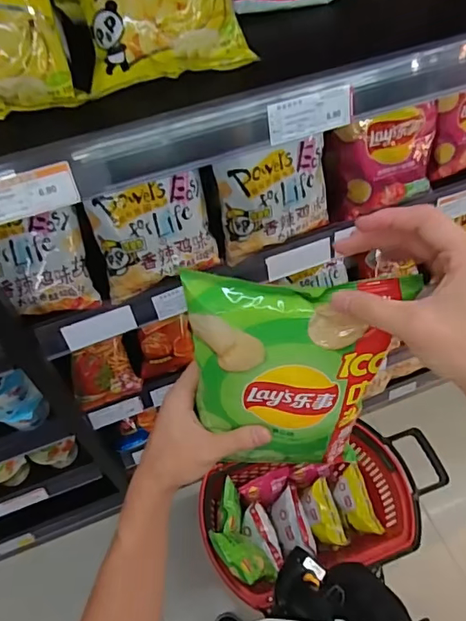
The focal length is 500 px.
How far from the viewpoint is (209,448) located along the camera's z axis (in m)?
0.418

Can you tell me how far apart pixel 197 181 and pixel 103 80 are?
0.536 ft

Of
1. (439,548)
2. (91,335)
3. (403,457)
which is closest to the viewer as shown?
(91,335)

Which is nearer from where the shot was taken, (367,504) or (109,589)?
(109,589)

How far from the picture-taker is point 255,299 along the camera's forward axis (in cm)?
35.7

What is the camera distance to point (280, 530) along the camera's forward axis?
116.1cm

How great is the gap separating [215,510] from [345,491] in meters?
0.328

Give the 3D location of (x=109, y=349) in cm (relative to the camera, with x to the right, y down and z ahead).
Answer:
(-20.6, 6.6, 82.4)

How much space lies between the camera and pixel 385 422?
1.539 metres

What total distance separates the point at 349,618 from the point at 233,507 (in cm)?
59.0

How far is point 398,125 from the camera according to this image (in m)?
0.644

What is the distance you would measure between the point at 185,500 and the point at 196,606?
12.23 inches

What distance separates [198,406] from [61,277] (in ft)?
0.922

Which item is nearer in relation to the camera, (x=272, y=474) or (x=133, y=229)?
(x=133, y=229)

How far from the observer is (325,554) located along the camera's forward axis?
1253mm

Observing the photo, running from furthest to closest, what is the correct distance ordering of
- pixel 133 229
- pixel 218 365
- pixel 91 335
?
pixel 91 335
pixel 133 229
pixel 218 365

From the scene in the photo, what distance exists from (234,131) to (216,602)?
1380 mm

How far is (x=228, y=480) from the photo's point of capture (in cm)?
112.6

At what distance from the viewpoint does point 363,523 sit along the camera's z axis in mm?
1163

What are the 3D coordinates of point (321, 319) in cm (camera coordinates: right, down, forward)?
(6.4, 0.7, 35.9)

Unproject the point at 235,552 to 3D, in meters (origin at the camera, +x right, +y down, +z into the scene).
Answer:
(0.005, 0.494, 0.992)

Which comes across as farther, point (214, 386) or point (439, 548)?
point (439, 548)

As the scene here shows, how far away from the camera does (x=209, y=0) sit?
1.595 ft
